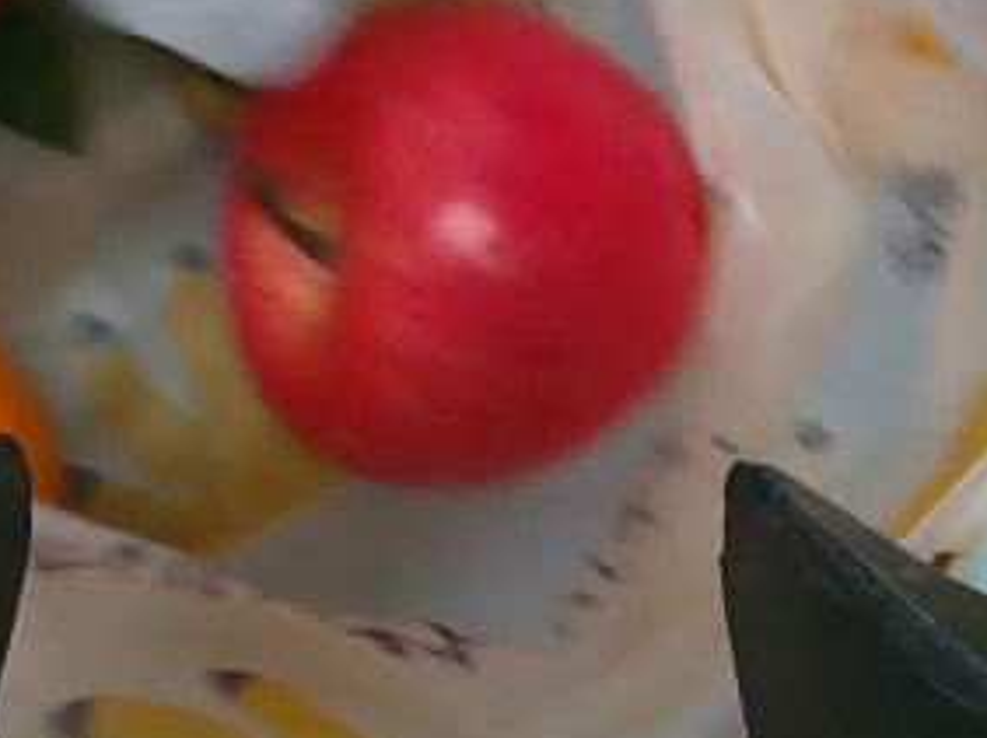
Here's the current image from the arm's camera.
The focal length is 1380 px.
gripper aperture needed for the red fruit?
8 centimeters
